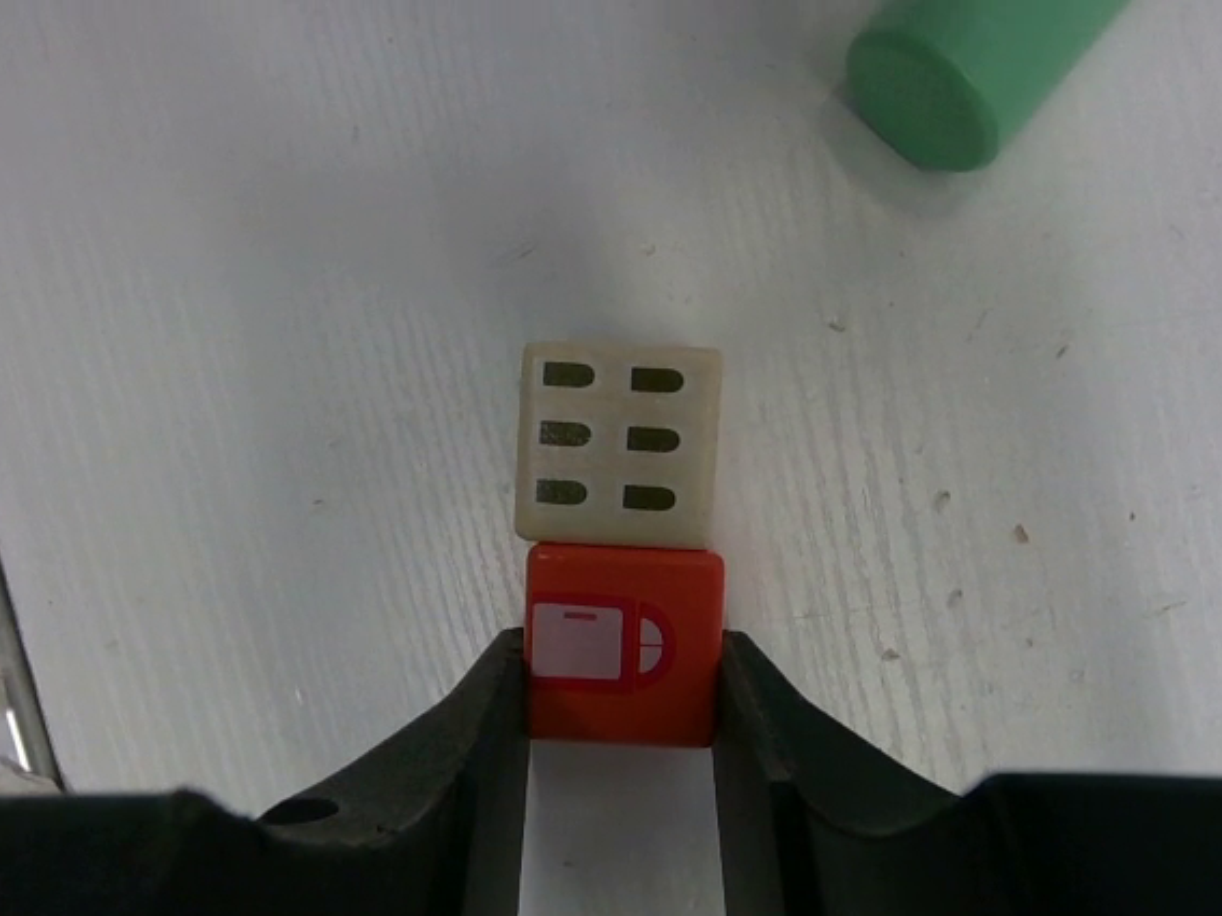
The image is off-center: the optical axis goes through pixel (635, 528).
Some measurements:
Question: Give the 3D coordinates of the green cylinder relative to the camera origin, in inches, with the axis convention x right, y up, z forward.
Answer: [1.8, 2.6, 4.7]

